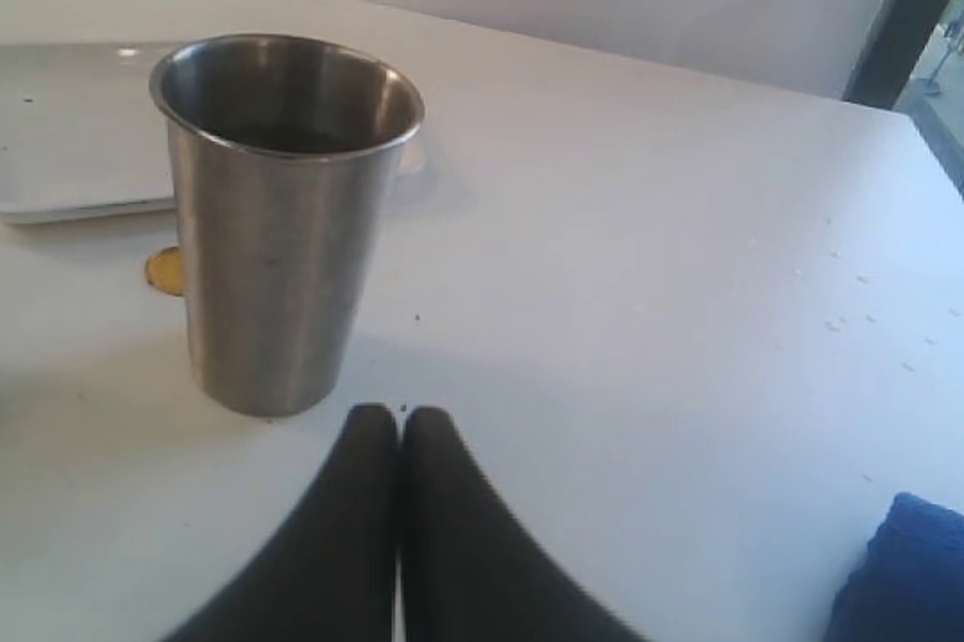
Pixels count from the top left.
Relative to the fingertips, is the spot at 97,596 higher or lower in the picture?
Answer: lower
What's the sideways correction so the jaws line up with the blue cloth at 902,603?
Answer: right 15.9 cm
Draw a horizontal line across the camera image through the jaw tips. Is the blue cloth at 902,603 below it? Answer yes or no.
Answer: yes
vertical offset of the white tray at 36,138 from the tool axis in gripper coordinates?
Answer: down 3.3 cm
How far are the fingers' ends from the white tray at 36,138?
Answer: about 42.6 cm
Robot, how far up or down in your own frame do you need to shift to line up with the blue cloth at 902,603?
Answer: down 12.3 cm
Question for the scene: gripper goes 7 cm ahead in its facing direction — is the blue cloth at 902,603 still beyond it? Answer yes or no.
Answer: yes
